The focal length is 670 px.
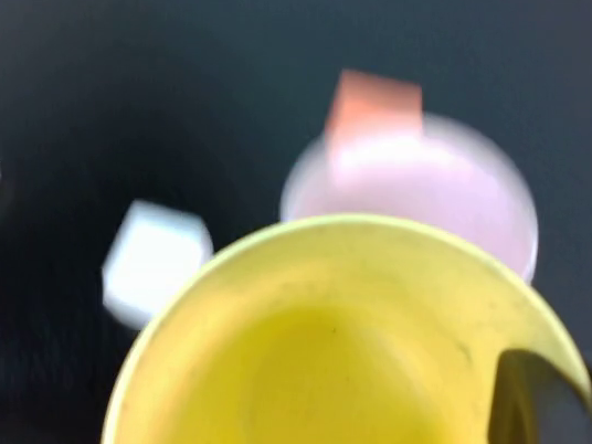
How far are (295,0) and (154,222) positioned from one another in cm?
16.9

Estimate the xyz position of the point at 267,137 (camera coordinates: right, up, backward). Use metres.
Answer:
(-0.015, 0.046, -0.361)

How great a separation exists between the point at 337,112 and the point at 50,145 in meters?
0.156

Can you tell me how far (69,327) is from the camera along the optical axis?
311 mm

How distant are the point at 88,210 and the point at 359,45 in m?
0.180

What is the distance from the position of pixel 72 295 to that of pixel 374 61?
21.0 centimetres

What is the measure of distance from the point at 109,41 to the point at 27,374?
7.57 inches

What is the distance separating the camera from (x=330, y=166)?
35.5 centimetres

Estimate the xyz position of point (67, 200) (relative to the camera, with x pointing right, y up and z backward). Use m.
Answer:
(-0.117, 0.011, -0.341)

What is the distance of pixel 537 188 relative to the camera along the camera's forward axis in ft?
1.166

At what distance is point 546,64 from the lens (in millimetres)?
388

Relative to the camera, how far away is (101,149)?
0.355 metres

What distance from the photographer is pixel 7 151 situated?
13.82 inches

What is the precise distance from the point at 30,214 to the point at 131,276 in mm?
68

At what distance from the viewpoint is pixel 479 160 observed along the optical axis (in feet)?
1.174

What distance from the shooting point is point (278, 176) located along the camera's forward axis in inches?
13.83

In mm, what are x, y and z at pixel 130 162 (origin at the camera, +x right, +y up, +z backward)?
(-88, 31, -352)

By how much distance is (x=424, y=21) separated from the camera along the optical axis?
0.400 metres
